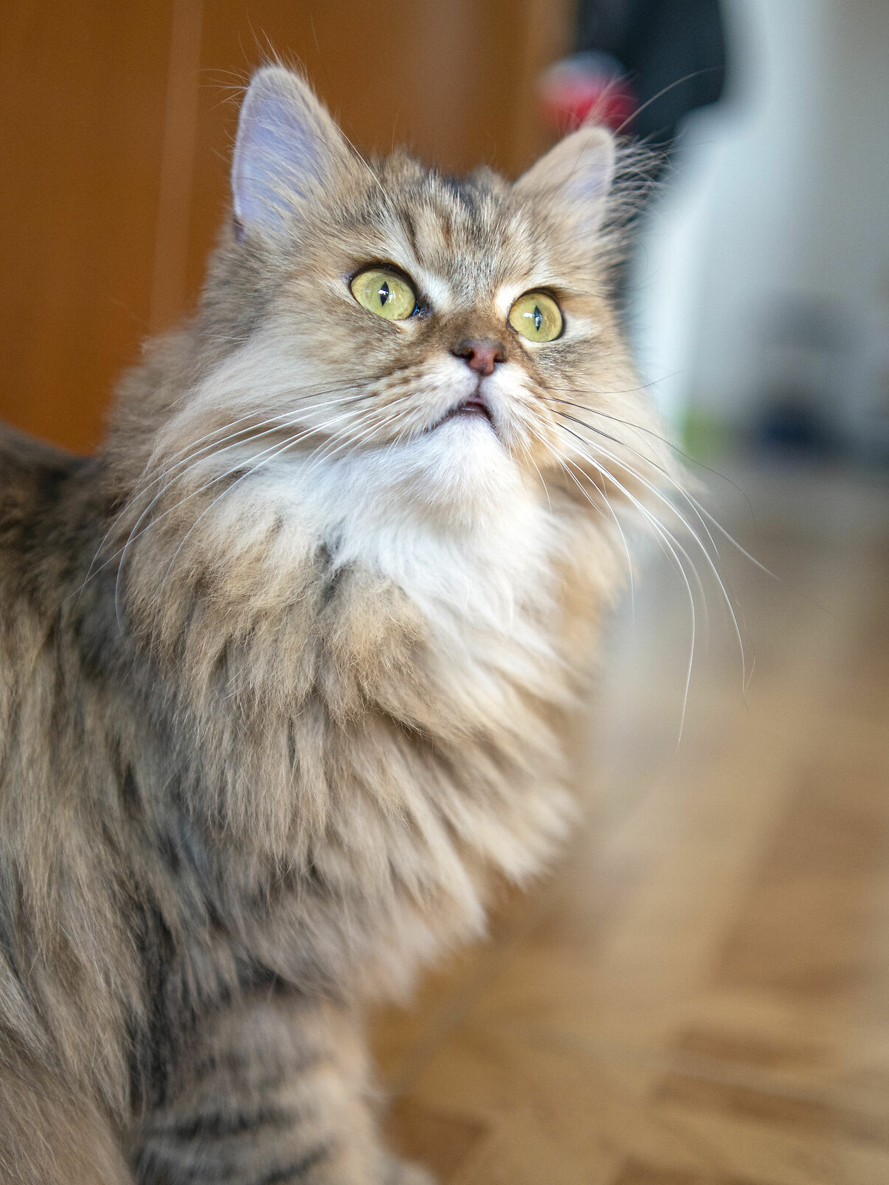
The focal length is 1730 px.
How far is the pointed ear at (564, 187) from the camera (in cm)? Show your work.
Edges: (610, 132), (540, 216)
Real size ≈ 3.5 cm
Apparent size = sqrt((610 - 540)^2 + (216 - 132)^2) = 109 px
Depth = focal length * real size / apparent size = 1730 * 3.5 / 109 = 55.6 cm
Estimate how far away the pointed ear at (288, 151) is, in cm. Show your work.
Edges: (276, 64), (276, 234)
Real size ≈ 5.2 cm
Apparent size = 234 - 64 = 170 px
Depth = focal length * real size / apparent size = 1730 * 5.2 / 170 = 52.9 cm
